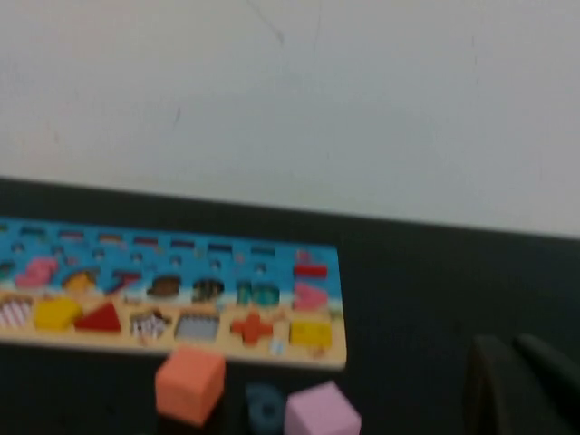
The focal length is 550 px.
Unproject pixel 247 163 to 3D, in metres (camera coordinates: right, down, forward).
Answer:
(-0.034, -0.059, 0.529)

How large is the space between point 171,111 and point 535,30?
0.320 meters

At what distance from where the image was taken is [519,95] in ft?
1.580

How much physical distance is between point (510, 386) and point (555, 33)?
450 mm

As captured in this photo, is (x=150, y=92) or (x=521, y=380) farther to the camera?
(x=150, y=92)

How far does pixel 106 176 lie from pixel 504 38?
15.09 inches

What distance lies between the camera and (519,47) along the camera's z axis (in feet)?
1.514

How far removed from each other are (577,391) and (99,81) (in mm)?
487

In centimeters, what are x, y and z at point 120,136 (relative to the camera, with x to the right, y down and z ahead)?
(-15.4, -8.4, 52.2)

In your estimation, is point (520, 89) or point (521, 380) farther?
point (520, 89)

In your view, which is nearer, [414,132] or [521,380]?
[521,380]

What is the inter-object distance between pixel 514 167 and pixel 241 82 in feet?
0.868

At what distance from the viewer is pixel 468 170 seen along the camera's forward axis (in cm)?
52.0

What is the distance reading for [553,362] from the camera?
0.099 m

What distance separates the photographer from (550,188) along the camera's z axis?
20.60 inches

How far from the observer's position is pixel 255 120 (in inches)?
19.95

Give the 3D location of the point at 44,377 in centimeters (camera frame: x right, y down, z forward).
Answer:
(-14.1, 9.1, 32.8)

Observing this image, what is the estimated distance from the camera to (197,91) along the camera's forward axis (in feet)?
1.629

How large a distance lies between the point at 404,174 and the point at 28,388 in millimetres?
364

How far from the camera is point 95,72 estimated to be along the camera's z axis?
1.618ft

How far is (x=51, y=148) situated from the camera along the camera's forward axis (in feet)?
1.744
